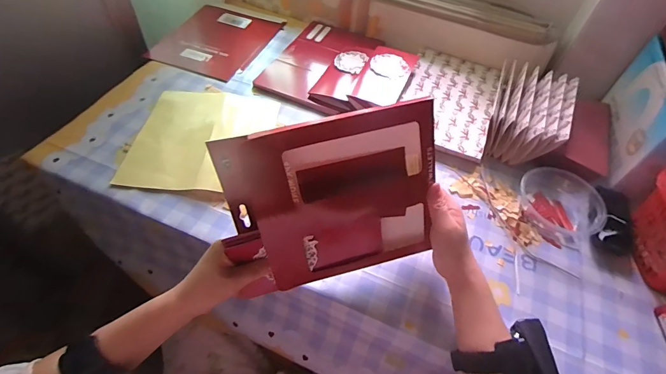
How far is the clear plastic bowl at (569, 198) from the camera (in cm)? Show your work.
Edge pixels: (521, 207), (605, 207)
True span ~ 12.3 cm
Span in the image = 605 - 521 = 84 px
Focal length ~ 370 px
Distance = focal length * true span / span in the image = 370 * 12.3 / 84 = 54.2 cm
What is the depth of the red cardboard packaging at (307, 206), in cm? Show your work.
Edge pixels: (232, 217), (435, 175)
True span ~ 23.5 cm
Span in the image = sqrt((435 - 232)**2 + (217 - 175)**2) = 207 px
Distance = focal length * true span / span in the image = 370 * 23.5 / 207 = 42.0 cm
